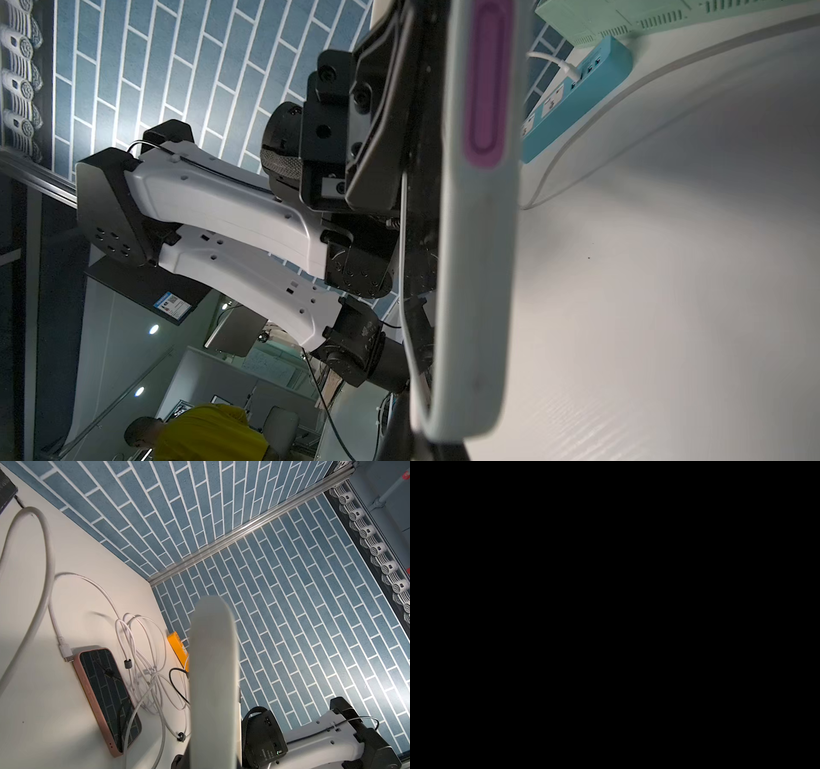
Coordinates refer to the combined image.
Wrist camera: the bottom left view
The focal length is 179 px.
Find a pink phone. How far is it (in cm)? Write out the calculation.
Position in the image: (108, 700)
Edge pixels: (89, 650), (124, 736)
Span in the image = √((124 − 89)² + (736 − 650)²) = 93 px
Real span ≈ 12.9 cm
Distance = focal length × real span / span in the image = 179 × 12.9 / 93 = 24.8 cm
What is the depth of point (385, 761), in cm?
27.3
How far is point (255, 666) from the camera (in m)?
0.73
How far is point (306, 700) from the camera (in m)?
0.70
